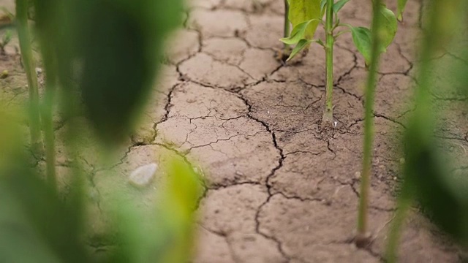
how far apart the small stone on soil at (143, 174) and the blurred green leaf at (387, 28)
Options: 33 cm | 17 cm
33 cm

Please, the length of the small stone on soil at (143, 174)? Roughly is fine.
4 cm

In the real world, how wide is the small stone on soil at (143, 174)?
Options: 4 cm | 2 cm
2 cm

